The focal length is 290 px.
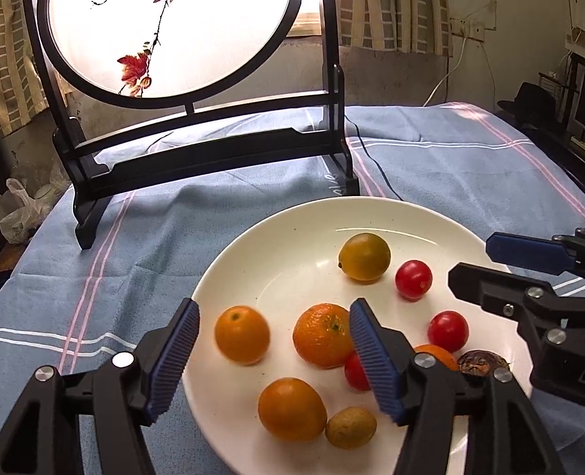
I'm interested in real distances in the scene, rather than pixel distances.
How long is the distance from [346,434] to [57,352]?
250mm

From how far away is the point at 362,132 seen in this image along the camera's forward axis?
0.442m

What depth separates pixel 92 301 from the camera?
0.227 metres

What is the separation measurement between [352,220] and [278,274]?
0.284 ft

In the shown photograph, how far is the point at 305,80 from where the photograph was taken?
90.7 centimetres

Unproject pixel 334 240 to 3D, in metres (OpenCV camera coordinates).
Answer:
(0.038, 0.002, 0.259)

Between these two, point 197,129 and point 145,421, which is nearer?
point 145,421

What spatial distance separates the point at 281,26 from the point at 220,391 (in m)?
0.342

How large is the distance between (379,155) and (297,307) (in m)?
0.281

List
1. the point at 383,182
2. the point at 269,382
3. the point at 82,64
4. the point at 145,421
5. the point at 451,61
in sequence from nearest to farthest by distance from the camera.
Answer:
the point at 145,421 < the point at 269,382 < the point at 82,64 < the point at 383,182 < the point at 451,61

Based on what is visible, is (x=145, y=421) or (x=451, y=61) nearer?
(x=145, y=421)

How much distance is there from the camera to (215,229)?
0.302 meters

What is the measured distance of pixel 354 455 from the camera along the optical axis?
0.434 ft

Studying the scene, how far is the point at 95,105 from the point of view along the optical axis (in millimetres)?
831

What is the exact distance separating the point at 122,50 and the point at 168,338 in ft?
0.989

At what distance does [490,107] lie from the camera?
0.951m

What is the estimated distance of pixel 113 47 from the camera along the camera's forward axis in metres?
0.210

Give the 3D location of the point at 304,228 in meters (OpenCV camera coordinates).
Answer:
(0.011, -0.008, 0.259)

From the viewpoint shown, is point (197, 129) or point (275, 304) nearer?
point (275, 304)

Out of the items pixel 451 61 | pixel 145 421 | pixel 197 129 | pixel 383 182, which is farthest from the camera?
pixel 451 61

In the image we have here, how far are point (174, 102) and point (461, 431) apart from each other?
1.294ft

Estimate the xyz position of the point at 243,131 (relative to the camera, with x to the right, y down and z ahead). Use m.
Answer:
(-0.084, -0.185, 0.468)

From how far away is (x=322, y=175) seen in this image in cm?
36.6
